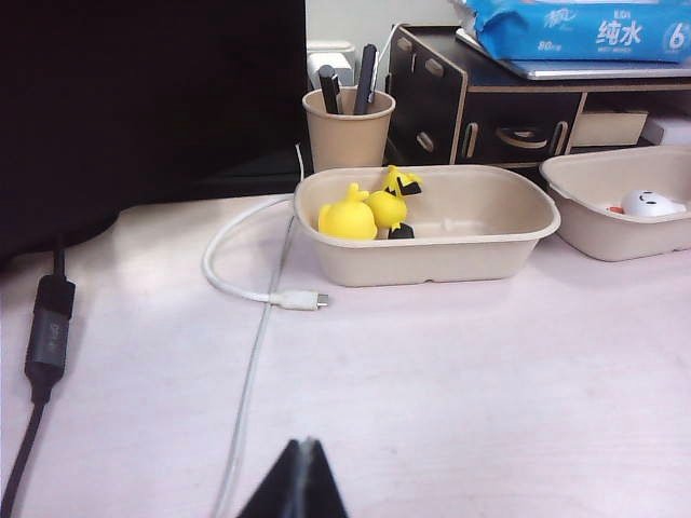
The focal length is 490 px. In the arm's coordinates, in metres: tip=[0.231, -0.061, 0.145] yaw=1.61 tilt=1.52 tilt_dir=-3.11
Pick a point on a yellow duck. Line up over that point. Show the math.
Yellow duck: pixel (348, 216)
Going straight down, the gripper lands: below the image
Error right in the image ≈ 0.005 m
Error up in the image ≈ 0.236 m
Image right, in the arm's axes = (cos(yaw), sin(yaw)) = (cos(1.61), sin(1.61)) = (-0.039, 0.999)
Image up, in the arm's axes = (-sin(yaw), cos(yaw)) = (-0.999, -0.039)
Move = error right · image right + error up · image up = 0.005 · (-0.039, 0.999) + 0.236 · (-0.999, -0.039) = (-0.236, -0.004) m
Target = tip + move = (0.231, -0.061) + (-0.236, -0.004) = (-0.005, -0.065) m
Length of the move = √((-0.236)² + (-0.004)²) = 0.236 m
Lined up to begin with (within 0.02 m)? 0.236 ≥ 0.02, so no
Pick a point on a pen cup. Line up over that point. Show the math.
Pen cup: pixel (348, 127)
Going straight down, the gripper lands: below the image
Error right in the image ≈ 0.003 m
Error up in the image ≈ 0.305 m
Image right, in the arm's axes = (cos(yaw), sin(yaw)) = (cos(1.61), sin(1.61)) = (-0.039, 0.999)
Image up, in the arm's axes = (-sin(yaw), cos(yaw)) = (-0.999, -0.039)
Move = error right · image right + error up · image up = 0.003 · (-0.039, 0.999) + 0.305 · (-0.999, -0.039) = (-0.305, -0.009) m
Target = tip + move = (0.231, -0.061) + (-0.305, -0.009) = (-0.074, -0.070) m
Length of the move = √((-0.305)² + (-0.009)²) = 0.305 m
Lined up to begin with (within 0.02 m)? 0.305 ≥ 0.02, so no
